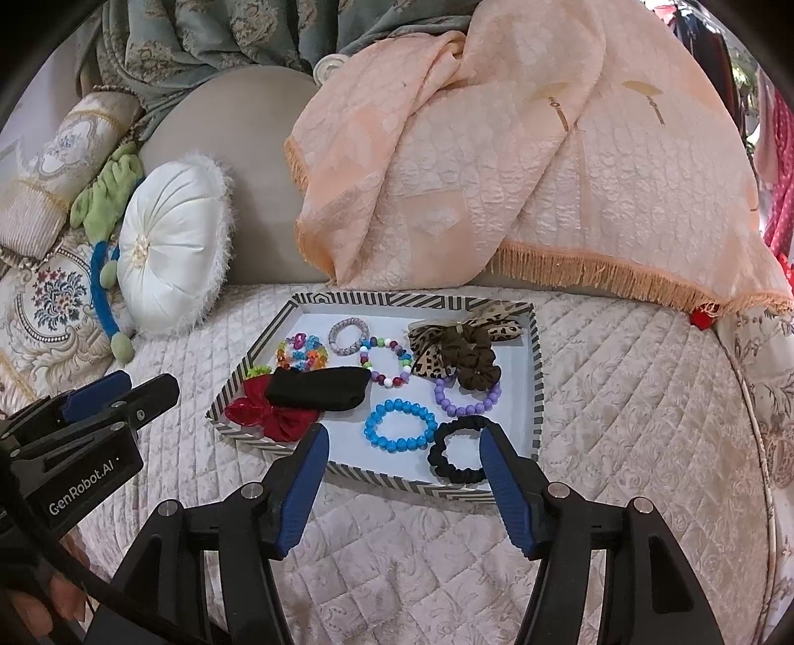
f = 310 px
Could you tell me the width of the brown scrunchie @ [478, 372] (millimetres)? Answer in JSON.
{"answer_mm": 48}
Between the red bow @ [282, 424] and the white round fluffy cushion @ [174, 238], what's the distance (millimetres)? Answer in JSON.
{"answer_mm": 408}
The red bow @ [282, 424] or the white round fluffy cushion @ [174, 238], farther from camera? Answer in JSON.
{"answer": "white round fluffy cushion"}
